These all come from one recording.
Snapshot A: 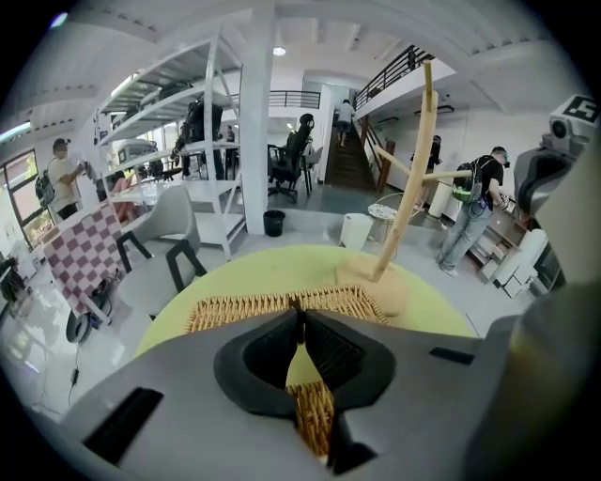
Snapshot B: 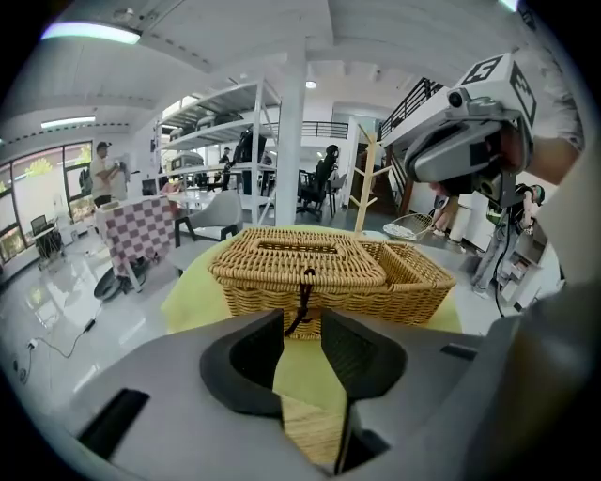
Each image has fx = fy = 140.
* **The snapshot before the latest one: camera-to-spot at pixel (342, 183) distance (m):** 3.1
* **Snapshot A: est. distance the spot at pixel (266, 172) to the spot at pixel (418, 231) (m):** 2.2
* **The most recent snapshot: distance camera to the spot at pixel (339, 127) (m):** 5.3
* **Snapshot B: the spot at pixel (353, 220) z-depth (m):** 2.4
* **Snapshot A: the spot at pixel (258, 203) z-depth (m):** 1.5
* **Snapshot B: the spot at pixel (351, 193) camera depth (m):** 3.3
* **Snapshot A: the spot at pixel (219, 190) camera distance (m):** 1.2
